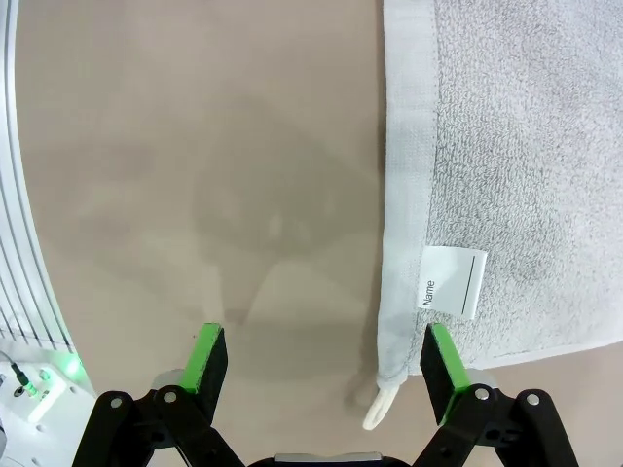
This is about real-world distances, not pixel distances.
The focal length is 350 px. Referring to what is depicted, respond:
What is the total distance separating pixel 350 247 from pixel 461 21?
3.92 inches

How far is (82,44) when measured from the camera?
0.349 ft

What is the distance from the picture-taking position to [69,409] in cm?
33.4

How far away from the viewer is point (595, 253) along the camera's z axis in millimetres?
141

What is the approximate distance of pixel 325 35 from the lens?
10.9cm

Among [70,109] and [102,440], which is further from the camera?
[70,109]

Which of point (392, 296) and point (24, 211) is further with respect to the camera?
point (24, 211)

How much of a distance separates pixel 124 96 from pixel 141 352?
12.7cm

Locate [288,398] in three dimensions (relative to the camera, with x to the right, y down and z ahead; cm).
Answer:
(-1.3, 8.4, 17.7)

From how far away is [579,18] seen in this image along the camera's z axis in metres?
0.097

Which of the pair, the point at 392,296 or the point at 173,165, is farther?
the point at 392,296

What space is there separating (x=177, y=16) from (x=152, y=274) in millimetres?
109

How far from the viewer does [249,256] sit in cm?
14.3

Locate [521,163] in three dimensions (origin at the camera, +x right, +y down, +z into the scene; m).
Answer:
(0.085, -0.032, 0.125)

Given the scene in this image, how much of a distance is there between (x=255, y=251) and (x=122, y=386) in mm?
129

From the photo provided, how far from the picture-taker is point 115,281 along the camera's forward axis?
0.149 m

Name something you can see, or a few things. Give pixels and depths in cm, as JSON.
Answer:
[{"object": "white label", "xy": [454, 282], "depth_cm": 14.5}]

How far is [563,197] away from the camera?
130 mm
